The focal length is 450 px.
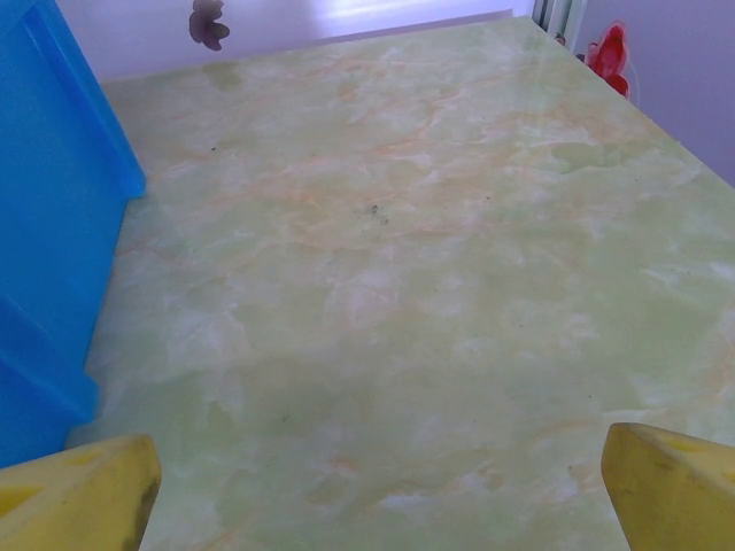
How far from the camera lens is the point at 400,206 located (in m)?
0.240

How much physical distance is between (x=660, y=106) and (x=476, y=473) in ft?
1.128

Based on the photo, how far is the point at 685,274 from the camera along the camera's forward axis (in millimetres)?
198

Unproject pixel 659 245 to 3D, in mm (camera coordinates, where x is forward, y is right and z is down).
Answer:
(210, 137, -15)

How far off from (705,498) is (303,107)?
1.006 feet

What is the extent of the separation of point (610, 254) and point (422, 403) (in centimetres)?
11.8

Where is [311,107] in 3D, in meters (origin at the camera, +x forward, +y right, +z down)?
(0.313, -0.041, -0.119)

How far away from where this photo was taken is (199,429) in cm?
16.5

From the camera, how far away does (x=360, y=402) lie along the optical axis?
0.169 m

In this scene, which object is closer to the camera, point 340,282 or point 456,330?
point 456,330

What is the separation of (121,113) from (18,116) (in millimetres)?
185

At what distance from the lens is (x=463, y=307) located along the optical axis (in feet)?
0.638

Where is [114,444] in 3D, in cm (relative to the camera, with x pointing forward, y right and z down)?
(8.3, -4.8, 3.2)

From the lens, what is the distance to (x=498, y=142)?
272 millimetres

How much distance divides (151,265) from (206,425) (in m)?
0.096

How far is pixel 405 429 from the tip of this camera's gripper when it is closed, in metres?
0.071

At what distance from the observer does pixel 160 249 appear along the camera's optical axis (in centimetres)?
23.0

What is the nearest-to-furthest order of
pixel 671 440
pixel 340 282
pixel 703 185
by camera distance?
pixel 671 440
pixel 340 282
pixel 703 185

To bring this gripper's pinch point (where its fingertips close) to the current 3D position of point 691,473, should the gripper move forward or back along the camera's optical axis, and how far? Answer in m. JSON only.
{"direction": "back", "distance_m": 0.025}

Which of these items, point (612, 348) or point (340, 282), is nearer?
point (612, 348)

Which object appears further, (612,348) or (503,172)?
(503,172)

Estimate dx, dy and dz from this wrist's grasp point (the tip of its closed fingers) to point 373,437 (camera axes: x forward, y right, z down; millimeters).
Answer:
(67, -1, 21)

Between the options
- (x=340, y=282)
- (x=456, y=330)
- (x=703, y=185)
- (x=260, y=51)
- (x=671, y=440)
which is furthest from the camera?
(x=260, y=51)

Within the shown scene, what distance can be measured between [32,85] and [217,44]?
24.6 centimetres

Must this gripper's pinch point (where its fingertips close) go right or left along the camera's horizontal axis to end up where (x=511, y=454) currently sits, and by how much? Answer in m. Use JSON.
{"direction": "right", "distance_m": 0.047}

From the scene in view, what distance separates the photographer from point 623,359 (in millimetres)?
173

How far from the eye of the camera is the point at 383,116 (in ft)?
0.982
